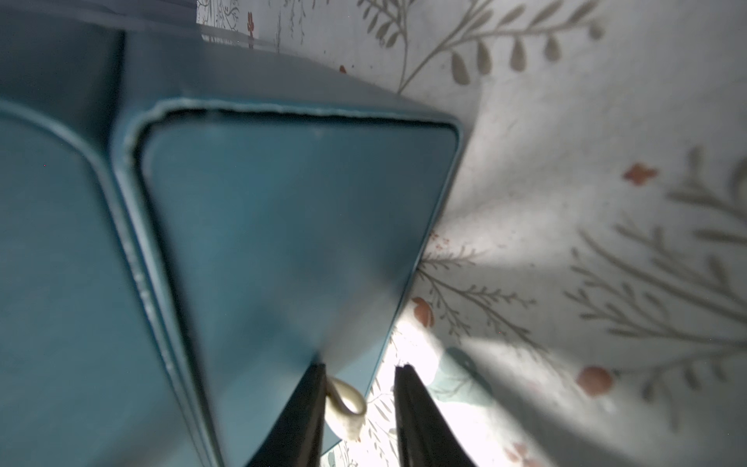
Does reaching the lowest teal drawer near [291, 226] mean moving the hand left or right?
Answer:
Left for the lowest teal drawer near [291, 226].
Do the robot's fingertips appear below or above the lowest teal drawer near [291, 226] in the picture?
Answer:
The robot's fingertips appear below the lowest teal drawer near [291, 226] in the picture.
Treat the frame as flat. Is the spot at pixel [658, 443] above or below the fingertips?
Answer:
In the frame, the spot at pixel [658, 443] is below the fingertips.
